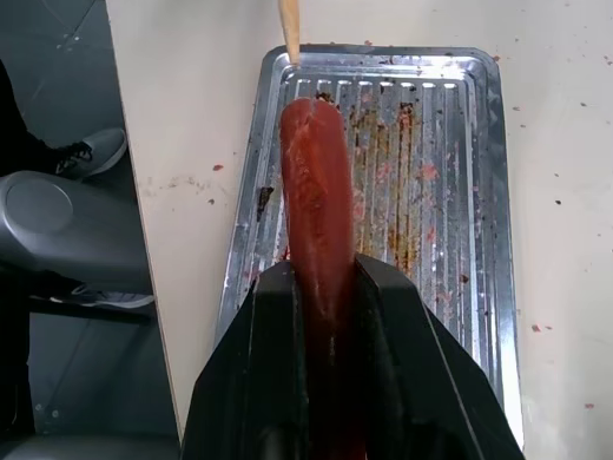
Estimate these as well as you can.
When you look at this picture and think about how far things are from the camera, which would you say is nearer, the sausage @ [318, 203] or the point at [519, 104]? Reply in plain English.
The sausage @ [318, 203] is nearer.
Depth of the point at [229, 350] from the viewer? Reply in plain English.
It's roughly 71 mm from the lens.
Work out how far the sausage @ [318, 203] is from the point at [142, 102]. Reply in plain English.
I get 227 mm.
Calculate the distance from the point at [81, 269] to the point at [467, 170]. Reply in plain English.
I'd say 340 mm.
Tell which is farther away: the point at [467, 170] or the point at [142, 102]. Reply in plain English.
The point at [142, 102] sits farther back.
